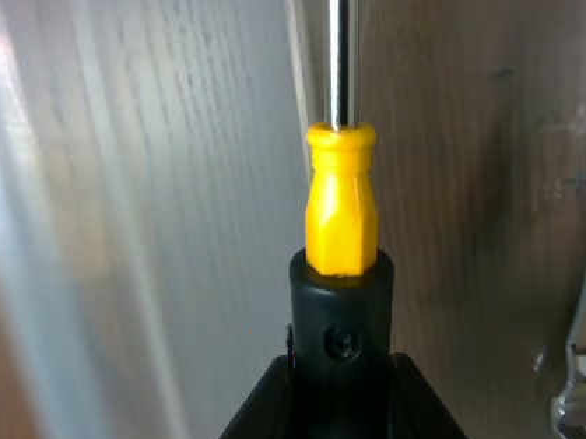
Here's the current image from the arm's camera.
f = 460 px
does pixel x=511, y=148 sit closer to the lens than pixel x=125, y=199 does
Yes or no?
Yes
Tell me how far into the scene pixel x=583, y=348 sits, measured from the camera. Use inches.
5.4 in
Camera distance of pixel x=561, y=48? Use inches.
4.7 in
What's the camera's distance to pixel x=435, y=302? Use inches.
5.7 in
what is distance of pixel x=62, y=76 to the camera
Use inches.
6.0 in
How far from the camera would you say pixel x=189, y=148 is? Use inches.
5.9 in
